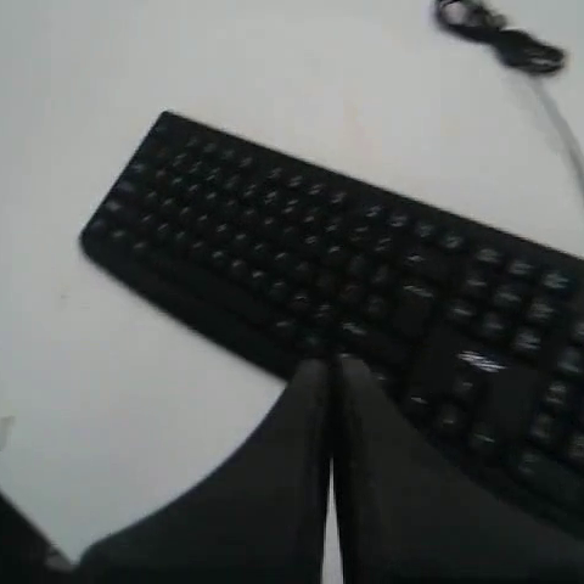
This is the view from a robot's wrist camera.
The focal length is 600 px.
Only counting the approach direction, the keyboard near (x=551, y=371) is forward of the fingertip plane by 6.7 in.
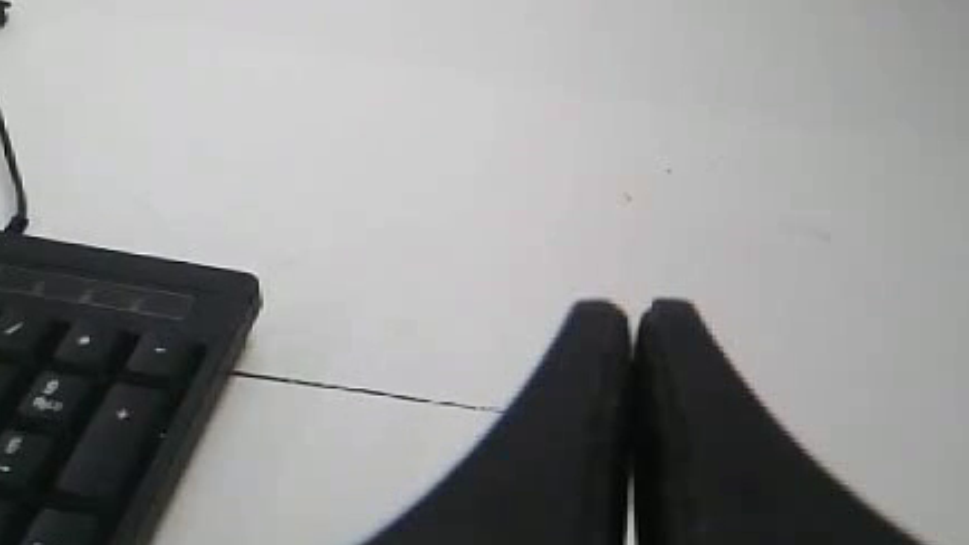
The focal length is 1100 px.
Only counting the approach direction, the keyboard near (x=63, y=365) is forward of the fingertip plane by 6.1 in.
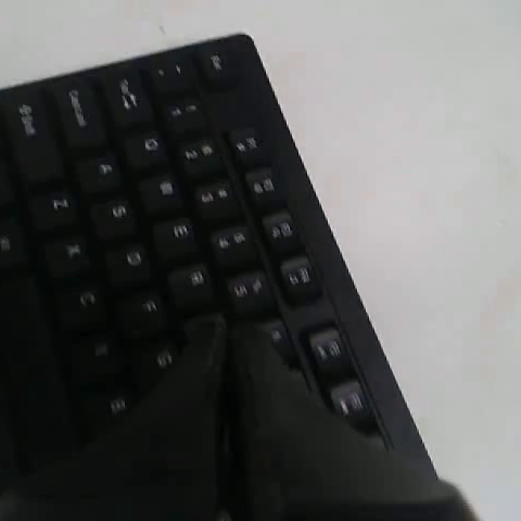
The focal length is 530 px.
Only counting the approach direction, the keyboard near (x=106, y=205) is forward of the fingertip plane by 3.4 in.
